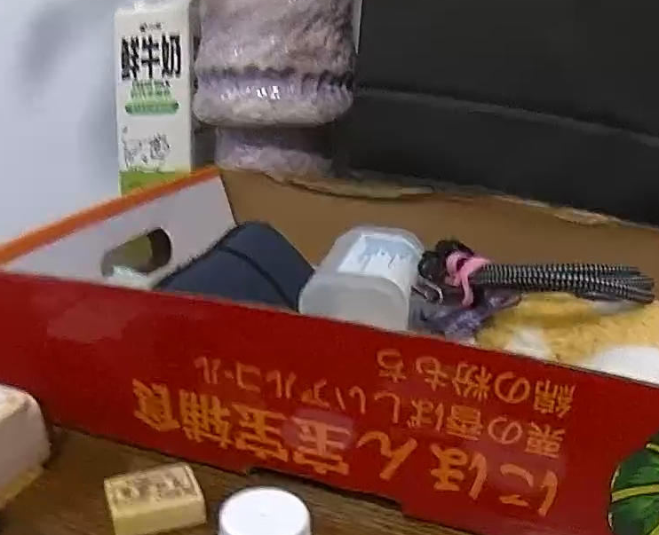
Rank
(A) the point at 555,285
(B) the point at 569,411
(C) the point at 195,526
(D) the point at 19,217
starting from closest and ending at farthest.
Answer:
(B) the point at 569,411
(C) the point at 195,526
(A) the point at 555,285
(D) the point at 19,217

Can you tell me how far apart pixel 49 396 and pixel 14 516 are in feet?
0.201

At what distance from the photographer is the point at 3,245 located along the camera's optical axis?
26.7cm

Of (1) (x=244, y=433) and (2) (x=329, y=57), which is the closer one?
(1) (x=244, y=433)

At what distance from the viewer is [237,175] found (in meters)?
0.446

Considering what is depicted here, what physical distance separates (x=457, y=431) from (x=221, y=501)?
0.286 ft

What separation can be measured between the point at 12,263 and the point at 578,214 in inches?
12.05

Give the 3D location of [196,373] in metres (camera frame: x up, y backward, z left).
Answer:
(-0.035, -0.219, 0.045)

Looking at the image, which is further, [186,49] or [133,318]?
[186,49]

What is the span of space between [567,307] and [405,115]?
0.246 metres

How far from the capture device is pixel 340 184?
0.425 meters

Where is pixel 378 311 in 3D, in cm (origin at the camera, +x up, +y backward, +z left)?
(-1.6, -24.7, -1.8)

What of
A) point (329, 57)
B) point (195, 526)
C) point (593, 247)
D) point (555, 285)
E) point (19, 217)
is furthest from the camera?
point (19, 217)

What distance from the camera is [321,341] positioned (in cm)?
19.8

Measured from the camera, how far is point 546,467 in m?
0.185

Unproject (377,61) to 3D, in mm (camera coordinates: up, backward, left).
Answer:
(154, -473, -35)

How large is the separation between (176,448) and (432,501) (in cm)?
9.8

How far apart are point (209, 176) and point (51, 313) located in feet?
0.707

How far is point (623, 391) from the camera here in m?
0.169

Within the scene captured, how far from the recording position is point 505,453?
0.189 meters

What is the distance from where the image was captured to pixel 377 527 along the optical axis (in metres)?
0.207

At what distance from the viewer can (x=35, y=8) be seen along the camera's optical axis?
2.329ft
